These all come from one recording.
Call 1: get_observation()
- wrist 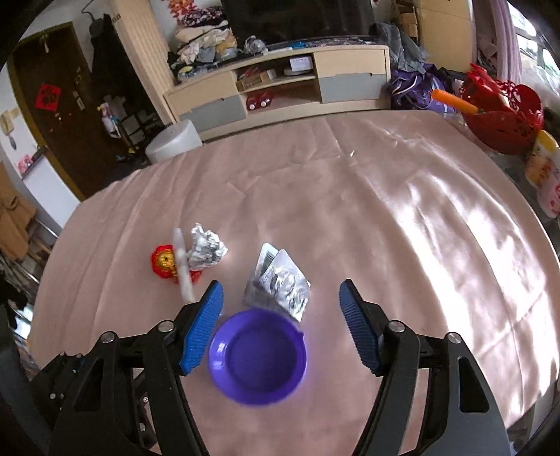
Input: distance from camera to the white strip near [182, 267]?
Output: 7.8 inches
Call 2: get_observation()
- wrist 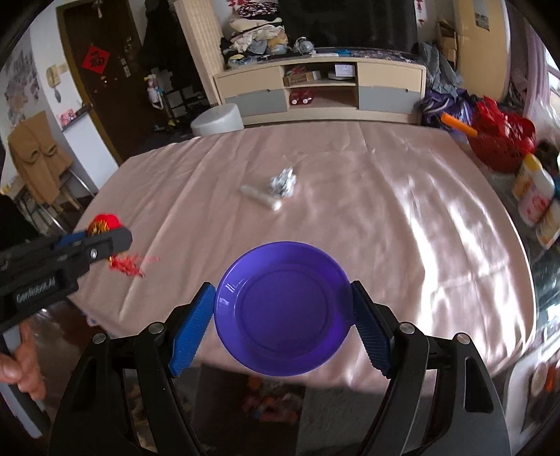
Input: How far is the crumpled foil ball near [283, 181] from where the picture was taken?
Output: 12.4 inches
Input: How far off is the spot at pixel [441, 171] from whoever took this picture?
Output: 12.0 inches
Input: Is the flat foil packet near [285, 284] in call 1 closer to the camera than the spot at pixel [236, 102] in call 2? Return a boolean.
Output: true
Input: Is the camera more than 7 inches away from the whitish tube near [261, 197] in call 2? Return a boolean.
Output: true
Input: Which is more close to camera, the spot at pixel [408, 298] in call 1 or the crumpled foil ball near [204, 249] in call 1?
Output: the spot at pixel [408, 298] in call 1
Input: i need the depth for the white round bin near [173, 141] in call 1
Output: 38.9 inches
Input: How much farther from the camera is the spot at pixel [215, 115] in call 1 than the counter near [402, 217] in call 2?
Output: 39.5 inches
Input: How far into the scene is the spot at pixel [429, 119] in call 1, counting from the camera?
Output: 11.7 inches
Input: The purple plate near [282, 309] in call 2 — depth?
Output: 4.6 inches
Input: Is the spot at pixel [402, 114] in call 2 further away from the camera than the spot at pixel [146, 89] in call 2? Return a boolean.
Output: false
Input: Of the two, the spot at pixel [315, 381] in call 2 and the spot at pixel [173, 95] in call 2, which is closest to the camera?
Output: the spot at pixel [315, 381] in call 2
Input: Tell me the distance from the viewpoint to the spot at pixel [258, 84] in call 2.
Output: 49.5 inches
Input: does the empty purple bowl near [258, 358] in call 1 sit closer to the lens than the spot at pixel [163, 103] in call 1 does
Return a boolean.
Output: true
